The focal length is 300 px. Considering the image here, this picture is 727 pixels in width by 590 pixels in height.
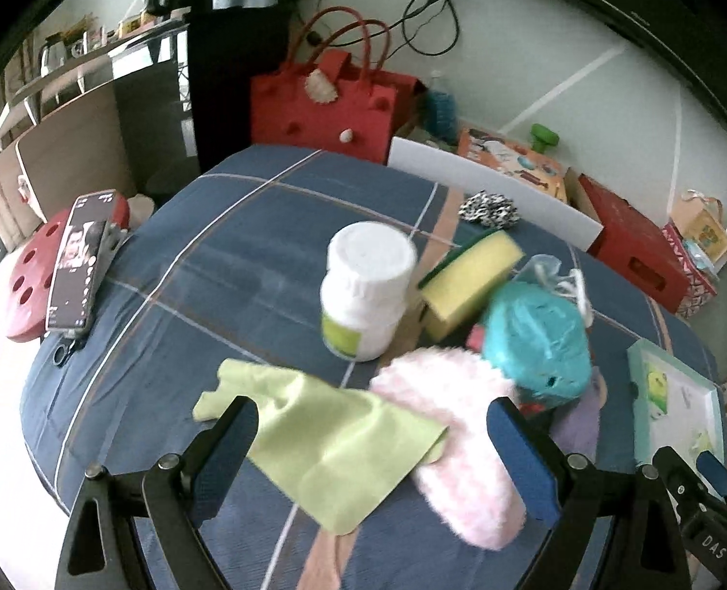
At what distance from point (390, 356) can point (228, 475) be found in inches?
6.91

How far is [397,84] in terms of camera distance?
1.386 ft

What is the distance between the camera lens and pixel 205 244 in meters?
0.279

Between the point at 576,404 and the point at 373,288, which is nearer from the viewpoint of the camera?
the point at 373,288

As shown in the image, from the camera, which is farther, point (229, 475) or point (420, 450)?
point (420, 450)

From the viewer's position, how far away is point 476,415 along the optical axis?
0.154 metres

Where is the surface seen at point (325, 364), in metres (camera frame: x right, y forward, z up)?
(-0.029, 0.226, -0.054)

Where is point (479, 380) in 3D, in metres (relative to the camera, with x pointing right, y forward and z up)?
(0.068, 0.160, -0.049)

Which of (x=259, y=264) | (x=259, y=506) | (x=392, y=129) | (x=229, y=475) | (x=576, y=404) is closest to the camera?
(x=229, y=475)

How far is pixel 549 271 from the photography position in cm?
20.6

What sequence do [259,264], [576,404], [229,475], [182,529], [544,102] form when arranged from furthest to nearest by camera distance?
1. [544,102]
2. [259,264]
3. [576,404]
4. [229,475]
5. [182,529]

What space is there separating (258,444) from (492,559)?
0.621 feet

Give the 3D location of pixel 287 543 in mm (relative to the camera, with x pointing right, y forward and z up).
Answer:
(-51, 137, -159)

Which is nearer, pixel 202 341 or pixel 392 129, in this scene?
pixel 202 341

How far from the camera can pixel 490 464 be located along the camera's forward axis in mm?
138

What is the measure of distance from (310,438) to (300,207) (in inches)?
10.09

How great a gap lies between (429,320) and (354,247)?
103 mm

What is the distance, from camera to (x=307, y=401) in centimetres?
18.1

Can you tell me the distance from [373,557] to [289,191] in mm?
386

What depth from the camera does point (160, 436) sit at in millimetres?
164

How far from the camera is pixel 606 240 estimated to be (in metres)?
0.442

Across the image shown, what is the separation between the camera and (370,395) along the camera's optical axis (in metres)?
0.189

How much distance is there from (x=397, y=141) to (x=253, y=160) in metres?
0.237
